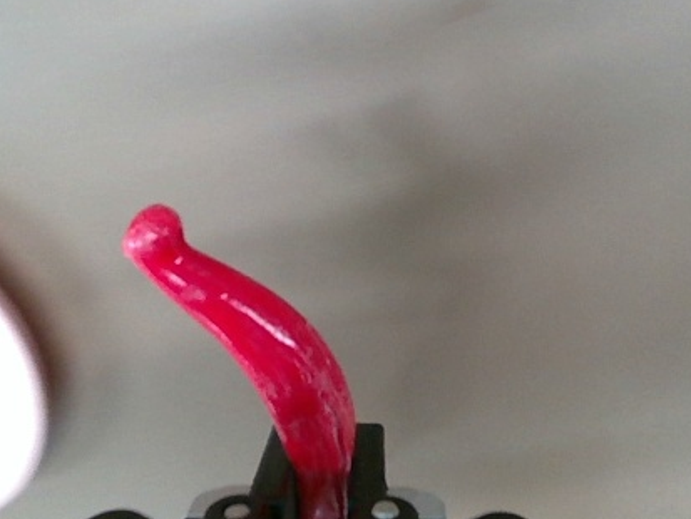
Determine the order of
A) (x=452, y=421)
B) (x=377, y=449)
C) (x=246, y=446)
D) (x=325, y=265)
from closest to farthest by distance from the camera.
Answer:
(x=377, y=449)
(x=325, y=265)
(x=452, y=421)
(x=246, y=446)

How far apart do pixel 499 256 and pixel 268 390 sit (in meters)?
0.182

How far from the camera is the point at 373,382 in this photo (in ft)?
1.060

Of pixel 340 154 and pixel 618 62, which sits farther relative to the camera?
pixel 340 154

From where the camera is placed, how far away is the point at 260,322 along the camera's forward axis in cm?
11.9

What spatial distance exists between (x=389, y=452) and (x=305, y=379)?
0.233 m

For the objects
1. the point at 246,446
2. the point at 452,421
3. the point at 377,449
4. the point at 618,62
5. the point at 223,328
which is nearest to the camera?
the point at 223,328

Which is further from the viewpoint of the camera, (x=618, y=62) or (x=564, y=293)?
(x=564, y=293)

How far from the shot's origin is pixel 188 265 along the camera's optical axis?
0.116 metres

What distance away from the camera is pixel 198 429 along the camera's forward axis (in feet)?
1.149

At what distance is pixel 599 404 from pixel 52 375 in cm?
27.7

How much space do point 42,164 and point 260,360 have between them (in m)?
0.216

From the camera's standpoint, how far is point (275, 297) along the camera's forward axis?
123mm

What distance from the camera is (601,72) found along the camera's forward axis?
244mm

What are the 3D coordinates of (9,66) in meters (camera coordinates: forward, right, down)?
(0.271, -0.142, -0.082)

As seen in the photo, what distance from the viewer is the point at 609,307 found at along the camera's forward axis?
11.39 inches

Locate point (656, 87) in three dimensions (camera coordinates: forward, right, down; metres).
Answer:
(0.244, 0.121, -0.067)

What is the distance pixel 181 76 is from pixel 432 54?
10.3 centimetres

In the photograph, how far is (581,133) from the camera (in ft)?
0.839

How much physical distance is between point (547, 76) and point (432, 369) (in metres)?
0.147

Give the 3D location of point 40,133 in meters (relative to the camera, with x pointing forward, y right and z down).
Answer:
(0.283, -0.133, -0.055)

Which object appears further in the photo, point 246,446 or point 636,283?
point 246,446

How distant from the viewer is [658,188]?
262 mm
